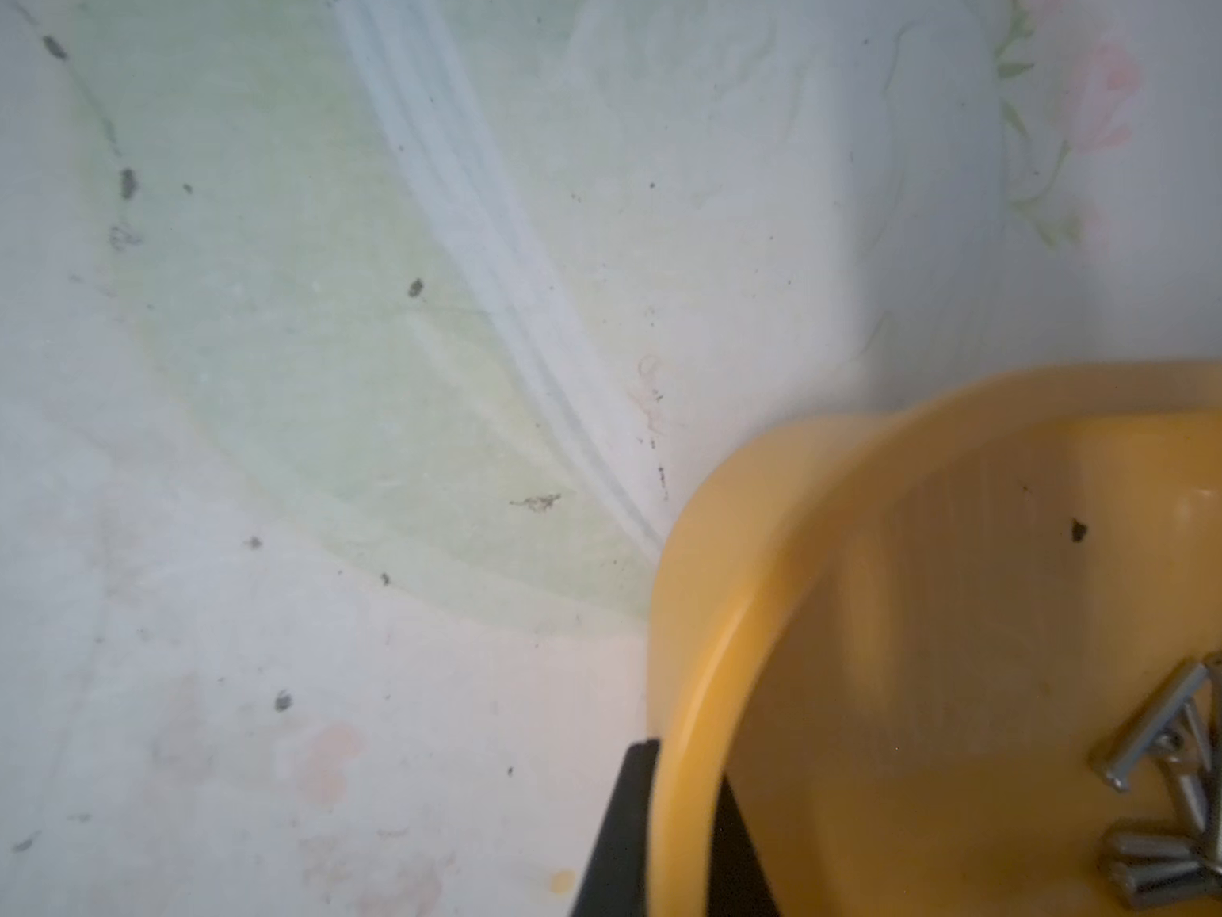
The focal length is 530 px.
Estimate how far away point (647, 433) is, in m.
0.123
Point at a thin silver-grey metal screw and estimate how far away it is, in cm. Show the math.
Position in the image: (1186, 681)
Opposite edges: (1109, 783), (1199, 663)
Span in pixels = √((1199 − 1109)² + (783 − 663)²) = 150 px
Real span ≈ 3.9 cm
Distance from the camera = focal length × real span / span in pixels = 530 × 3.9 / 150 = 13.8 cm
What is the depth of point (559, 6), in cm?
11.0
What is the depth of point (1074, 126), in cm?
14.7
